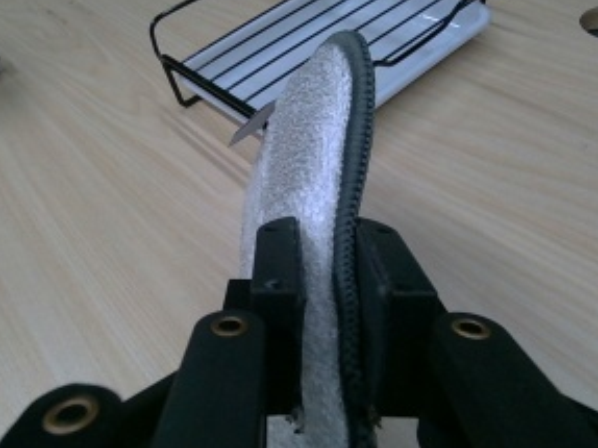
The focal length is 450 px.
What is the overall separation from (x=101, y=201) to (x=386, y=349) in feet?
0.803

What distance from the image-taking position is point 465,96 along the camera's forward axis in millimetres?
292

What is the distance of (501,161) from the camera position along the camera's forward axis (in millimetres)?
256

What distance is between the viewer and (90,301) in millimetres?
232

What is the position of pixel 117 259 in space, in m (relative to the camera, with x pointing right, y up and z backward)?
(-0.101, -0.020, -0.246)

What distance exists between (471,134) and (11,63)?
0.396 meters

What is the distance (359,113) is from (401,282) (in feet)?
0.174

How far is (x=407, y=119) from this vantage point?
28.6 cm

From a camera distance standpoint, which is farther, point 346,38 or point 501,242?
point 501,242

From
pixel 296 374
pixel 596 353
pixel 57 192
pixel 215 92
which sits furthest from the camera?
pixel 57 192

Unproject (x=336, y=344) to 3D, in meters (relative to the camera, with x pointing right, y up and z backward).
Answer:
(0.007, -0.023, -0.089)

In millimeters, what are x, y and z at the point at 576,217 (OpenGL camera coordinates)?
(136, 3, -228)

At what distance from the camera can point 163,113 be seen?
1.054 feet

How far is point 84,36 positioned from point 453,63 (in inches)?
12.84

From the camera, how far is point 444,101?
11.50 inches

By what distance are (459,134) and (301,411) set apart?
9.00 inches

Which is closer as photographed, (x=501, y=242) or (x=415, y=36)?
(x=501, y=242)

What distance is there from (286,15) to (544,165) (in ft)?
0.649

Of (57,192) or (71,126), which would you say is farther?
(71,126)

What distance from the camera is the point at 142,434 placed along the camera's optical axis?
0.061 m

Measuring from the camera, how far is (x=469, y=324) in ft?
0.233

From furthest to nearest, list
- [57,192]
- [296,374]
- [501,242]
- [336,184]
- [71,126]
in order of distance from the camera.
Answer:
1. [71,126]
2. [57,192]
3. [501,242]
4. [336,184]
5. [296,374]

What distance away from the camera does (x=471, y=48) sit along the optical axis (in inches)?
12.65
